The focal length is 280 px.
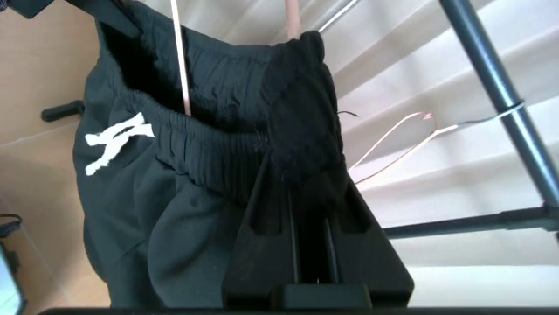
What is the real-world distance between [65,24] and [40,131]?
1.534ft

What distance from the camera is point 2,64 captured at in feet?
3.068

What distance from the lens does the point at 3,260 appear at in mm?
685

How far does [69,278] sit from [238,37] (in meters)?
1.036

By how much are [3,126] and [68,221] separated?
36.9 cm

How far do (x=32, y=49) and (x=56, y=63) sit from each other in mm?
78

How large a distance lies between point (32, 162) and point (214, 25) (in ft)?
2.610

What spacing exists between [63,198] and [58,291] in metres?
0.313

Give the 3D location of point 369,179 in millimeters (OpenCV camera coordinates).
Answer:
(275, 66, 849)

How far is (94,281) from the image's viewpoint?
0.993m

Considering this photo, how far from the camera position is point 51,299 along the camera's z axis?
913 millimetres

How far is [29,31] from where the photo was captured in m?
1.015

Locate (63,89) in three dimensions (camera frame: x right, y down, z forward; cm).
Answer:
(-81.5, -25.9, 104.5)

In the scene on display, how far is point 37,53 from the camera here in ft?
3.327

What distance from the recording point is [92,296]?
987mm

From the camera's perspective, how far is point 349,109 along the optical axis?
826 millimetres

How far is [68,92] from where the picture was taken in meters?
1.052

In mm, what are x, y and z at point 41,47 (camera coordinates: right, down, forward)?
(-886, -412, 1027)
